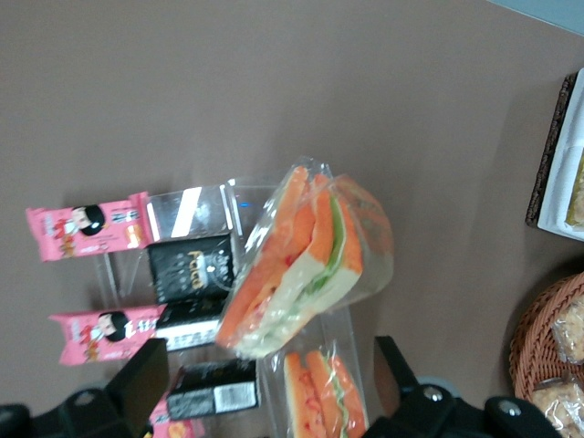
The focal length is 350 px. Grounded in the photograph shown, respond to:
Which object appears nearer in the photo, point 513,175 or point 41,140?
point 41,140

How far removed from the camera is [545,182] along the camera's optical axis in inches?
17.22

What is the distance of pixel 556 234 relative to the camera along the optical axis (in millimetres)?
463

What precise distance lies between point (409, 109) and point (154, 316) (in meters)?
0.374

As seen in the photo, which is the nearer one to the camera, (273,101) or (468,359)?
(273,101)

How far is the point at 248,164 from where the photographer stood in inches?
16.34

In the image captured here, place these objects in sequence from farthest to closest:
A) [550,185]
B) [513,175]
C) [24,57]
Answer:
1. [513,175]
2. [550,185]
3. [24,57]

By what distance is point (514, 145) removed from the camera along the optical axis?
448 mm

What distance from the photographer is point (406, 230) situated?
0.441 m

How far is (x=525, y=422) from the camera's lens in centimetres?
8.3

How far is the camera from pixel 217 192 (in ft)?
1.354

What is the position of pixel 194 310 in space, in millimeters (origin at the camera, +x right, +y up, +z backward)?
(-84, -76, -290)

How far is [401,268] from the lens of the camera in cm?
44.3

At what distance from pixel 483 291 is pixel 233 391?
0.346 meters

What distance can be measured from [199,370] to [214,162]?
22.5 cm

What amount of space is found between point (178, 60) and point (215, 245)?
0.235 meters

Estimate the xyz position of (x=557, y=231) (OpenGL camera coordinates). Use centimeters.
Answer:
(31.4, -1.4, -41.9)

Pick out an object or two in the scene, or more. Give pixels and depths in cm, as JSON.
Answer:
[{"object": "sandwich", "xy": [306, 265], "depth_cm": 17.6}]
